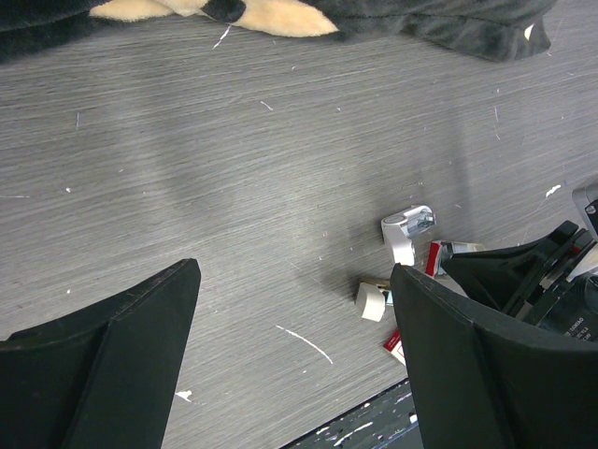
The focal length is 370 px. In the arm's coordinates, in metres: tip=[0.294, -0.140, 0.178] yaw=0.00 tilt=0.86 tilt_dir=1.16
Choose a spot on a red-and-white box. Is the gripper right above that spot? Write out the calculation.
Red-and-white box: pixel (393, 345)
Going straight down, the gripper lands at: (211, 225)
Error right in the image: about 0.186 m
Error up in the image: about -0.134 m
Image right, in the arm's axes = (cos(yaw), sin(yaw)) = (cos(0.00), sin(0.00)) = (1.000, 0.000)
Image up, in the arm's axes = (-sin(yaw), cos(yaw)) = (0.000, 1.000)
Move = error right * image right + error up * image up = 0.186 * (1.000, 0.000) + (-0.134) * (0.000, 1.000) = (0.186, -0.134) m
New position = tip + move = (0.294, -0.140) + (0.186, -0.134) = (0.480, -0.274) m
Distance to move = sqrt(0.186^2 + (-0.134)^2) = 0.229 m
Lined up (within 0.02 m)? 0.229 >= 0.02, so no
